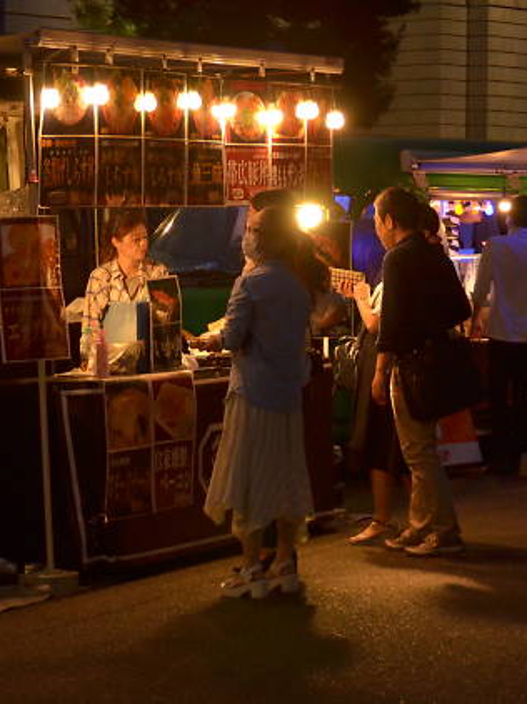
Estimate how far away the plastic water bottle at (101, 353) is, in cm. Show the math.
Edge pixels: (103, 329), (100, 377)
Actual size ≈ 26.4 cm
Size in pixels = √((103 - 100)² + (377 - 329)²) = 48 px
Focal length ≈ 1670 px
Depth = focal length · actual size / size in pixels = 1670 · 26.4 / 48 = 918.5 cm
